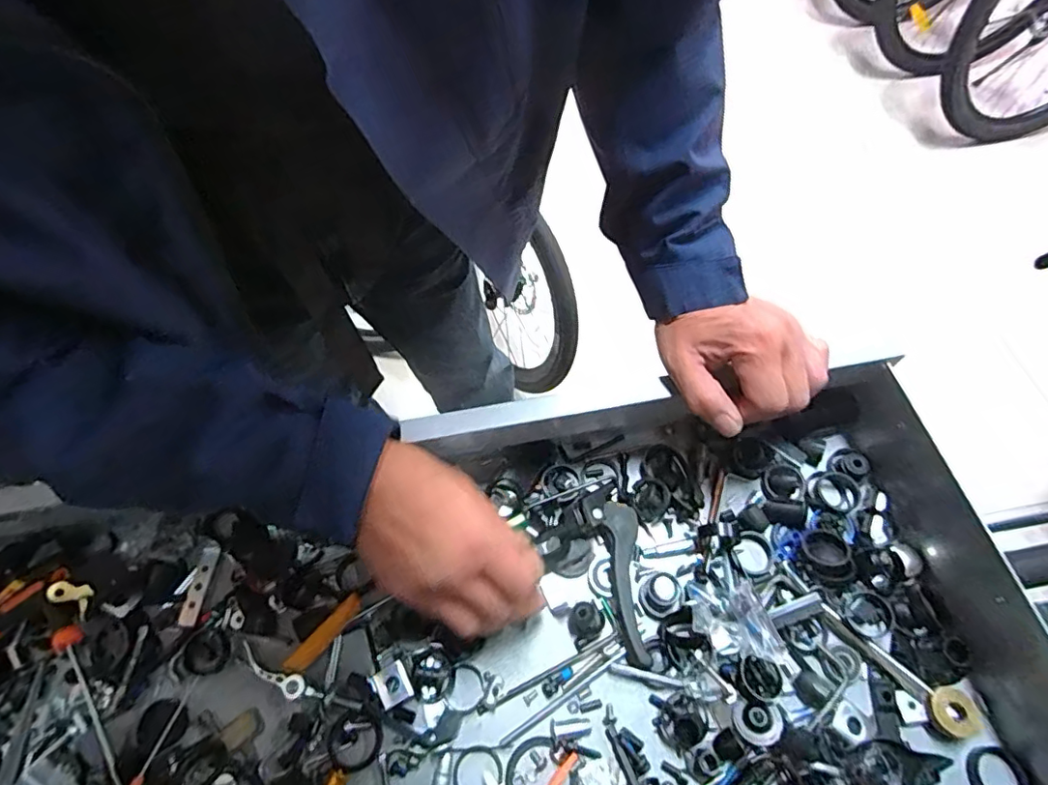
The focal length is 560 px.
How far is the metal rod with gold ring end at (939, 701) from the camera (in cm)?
39.7
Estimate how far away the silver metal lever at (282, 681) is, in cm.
41.4
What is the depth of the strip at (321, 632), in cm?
42.7
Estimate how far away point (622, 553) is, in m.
0.413
